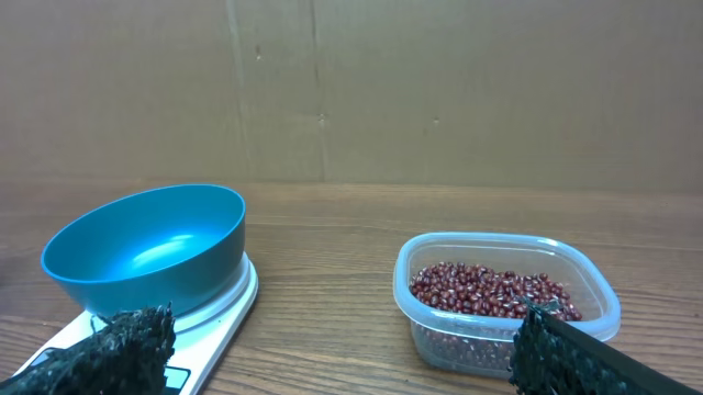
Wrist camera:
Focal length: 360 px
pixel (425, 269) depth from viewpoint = 34.0 centimetres.
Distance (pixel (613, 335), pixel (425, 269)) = 14.9 centimetres.
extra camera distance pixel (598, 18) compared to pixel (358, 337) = 15.4 centimetres.
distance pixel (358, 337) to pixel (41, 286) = 38.2 centimetres.
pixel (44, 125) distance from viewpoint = 72.4 centimetres.
